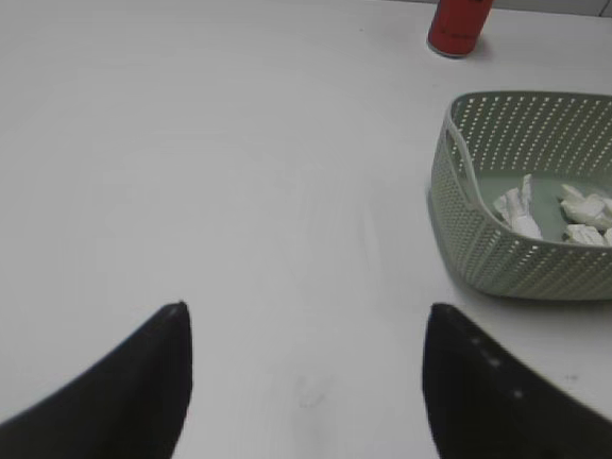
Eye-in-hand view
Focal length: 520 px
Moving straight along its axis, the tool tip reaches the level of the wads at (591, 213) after 299 mm.
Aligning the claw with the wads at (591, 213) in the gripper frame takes 233 mm right and 83 mm down.
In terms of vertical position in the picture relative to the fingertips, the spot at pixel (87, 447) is further down.
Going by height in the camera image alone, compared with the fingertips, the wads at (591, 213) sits higher.
